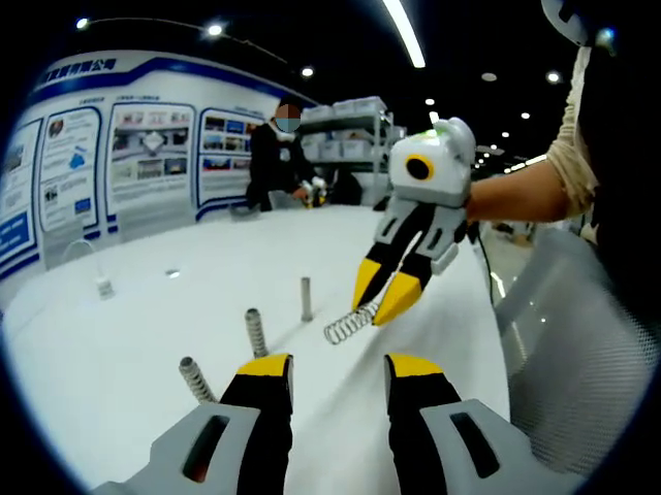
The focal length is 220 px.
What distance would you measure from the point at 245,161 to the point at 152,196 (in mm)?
1188

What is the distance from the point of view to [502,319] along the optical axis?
0.25m

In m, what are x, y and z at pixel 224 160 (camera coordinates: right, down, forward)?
(-1.206, -1.015, 2.046)

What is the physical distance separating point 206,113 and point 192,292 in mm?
2301

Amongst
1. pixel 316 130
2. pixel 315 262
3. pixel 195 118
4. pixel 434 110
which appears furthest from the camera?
pixel 434 110

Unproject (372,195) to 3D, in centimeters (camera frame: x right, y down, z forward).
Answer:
(43.5, -65.1, 241.8)

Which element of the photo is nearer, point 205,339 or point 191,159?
point 205,339

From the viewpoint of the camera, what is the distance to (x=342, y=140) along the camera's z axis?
8.077 feet

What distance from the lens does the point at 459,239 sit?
0.18 m

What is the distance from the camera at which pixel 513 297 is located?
248 millimetres

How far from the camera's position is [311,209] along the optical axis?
57.75 inches

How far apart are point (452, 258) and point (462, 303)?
18.0 cm

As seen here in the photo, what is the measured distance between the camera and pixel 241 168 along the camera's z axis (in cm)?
226.7

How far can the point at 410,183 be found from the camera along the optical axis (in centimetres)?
19.0

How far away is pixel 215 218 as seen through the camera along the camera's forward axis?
6.985 ft

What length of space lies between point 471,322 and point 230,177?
254.0 centimetres

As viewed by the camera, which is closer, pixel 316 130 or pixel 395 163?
pixel 395 163
